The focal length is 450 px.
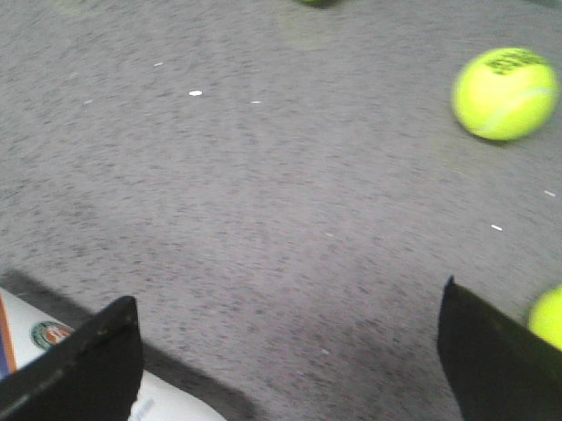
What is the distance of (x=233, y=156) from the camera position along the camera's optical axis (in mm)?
357

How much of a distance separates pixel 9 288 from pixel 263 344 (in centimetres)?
18.0

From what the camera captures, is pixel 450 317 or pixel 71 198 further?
pixel 71 198

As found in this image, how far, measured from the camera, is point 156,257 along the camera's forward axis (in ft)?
1.062

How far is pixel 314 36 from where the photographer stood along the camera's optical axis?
1.336ft

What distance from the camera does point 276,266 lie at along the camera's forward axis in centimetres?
32.0

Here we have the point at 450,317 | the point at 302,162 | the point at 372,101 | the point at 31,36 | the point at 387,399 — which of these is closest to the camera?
the point at 450,317

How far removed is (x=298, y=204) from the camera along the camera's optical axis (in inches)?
13.38

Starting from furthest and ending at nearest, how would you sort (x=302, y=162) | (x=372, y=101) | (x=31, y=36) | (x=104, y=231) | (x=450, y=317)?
(x=31, y=36)
(x=372, y=101)
(x=302, y=162)
(x=104, y=231)
(x=450, y=317)

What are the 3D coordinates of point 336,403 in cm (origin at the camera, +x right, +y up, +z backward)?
(3.5, -12.1, -28.4)

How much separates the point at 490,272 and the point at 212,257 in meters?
0.197

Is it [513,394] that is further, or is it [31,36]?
[31,36]

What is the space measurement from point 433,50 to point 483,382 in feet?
1.190

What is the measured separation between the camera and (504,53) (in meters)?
0.319

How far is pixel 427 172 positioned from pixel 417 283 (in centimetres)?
9.1

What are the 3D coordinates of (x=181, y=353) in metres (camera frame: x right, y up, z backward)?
(-0.065, -0.094, -0.297)

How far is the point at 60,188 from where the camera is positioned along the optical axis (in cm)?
34.8

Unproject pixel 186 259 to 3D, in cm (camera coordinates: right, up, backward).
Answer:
(-6.7, -3.5, -32.3)

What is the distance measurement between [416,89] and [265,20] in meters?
0.153

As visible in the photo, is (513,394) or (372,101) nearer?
(513,394)

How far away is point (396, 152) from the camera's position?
1.172 ft

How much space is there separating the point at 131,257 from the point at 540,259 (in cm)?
29.2

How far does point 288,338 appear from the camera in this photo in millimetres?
300
